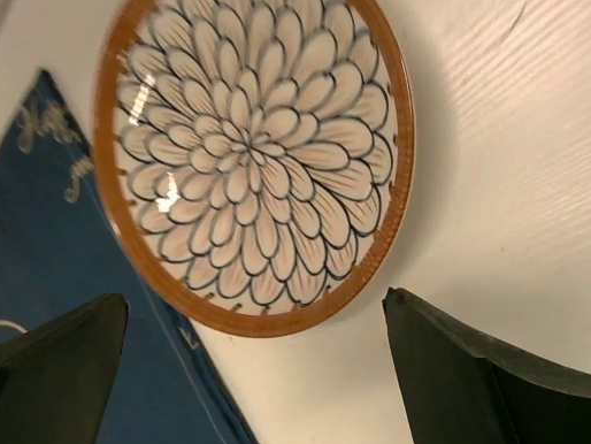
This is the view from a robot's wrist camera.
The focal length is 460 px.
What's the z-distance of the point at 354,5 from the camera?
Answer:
0.195 m
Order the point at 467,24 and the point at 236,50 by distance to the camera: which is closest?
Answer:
The point at 467,24
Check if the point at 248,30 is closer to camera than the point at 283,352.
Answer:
Yes
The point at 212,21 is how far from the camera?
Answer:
0.251 m
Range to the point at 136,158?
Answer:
0.288 m
